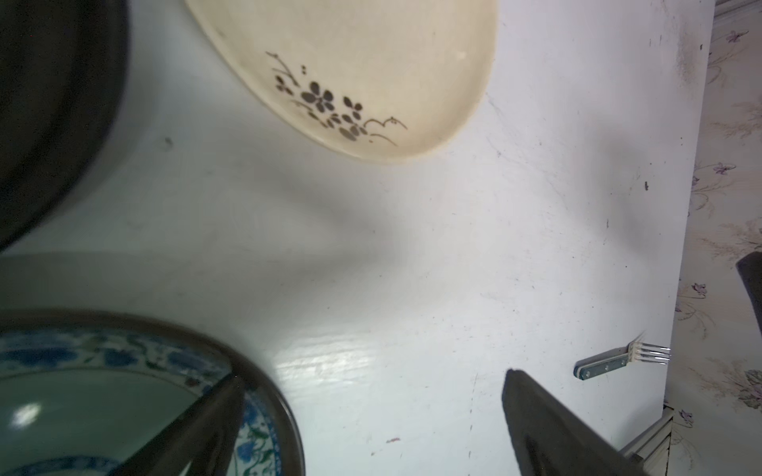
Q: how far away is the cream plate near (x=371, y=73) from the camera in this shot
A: 12.4 cm
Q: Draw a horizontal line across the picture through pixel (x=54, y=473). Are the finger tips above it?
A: yes
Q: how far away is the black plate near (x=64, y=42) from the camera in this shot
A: 6.7 cm
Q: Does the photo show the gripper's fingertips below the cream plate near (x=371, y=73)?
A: yes
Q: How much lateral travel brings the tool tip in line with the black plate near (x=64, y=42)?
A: 7.7 cm left
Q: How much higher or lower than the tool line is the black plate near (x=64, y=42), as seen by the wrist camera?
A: 9.8 cm up
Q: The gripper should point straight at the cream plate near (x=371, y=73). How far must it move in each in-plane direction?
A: 0.0 cm left and 9.5 cm up
